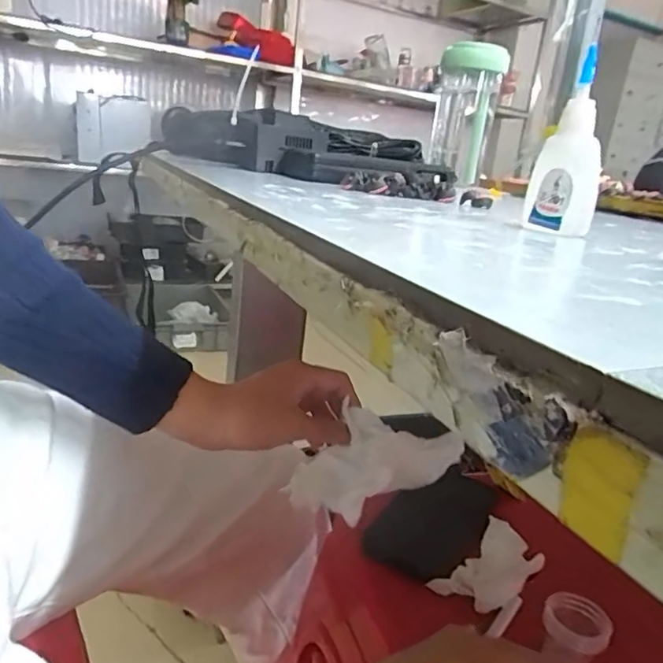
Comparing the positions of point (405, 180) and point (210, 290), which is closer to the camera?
point (405, 180)

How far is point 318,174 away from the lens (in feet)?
1.534

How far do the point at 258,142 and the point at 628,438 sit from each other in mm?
511

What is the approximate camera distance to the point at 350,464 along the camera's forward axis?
1.286 feet

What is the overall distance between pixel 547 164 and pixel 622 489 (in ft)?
0.785

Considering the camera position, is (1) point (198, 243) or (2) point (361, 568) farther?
(1) point (198, 243)

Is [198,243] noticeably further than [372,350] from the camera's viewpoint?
Yes

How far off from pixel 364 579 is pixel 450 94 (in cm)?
57.8

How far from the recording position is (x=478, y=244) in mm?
370

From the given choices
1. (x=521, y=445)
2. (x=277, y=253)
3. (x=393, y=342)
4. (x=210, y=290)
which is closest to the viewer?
(x=521, y=445)

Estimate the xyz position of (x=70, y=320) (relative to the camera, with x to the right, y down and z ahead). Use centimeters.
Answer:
(-15.8, -0.7, 33.0)

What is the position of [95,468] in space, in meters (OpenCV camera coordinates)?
(-0.171, 0.099, 0.395)

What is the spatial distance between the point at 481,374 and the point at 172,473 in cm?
37.3

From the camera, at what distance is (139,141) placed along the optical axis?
2.300 metres

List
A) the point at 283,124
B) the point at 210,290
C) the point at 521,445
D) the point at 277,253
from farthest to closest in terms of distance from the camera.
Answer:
1. the point at 210,290
2. the point at 283,124
3. the point at 277,253
4. the point at 521,445

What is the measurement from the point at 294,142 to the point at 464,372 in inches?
18.15

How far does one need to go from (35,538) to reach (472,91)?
664 millimetres

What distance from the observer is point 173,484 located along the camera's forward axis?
426 millimetres

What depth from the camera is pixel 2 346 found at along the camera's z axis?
33.0 cm

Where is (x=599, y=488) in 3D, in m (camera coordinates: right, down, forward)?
(0.041, 0.024, 0.082)

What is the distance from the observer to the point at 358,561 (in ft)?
1.480

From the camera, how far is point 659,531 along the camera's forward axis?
0.075 metres

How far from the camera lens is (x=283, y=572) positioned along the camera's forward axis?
1.934 feet
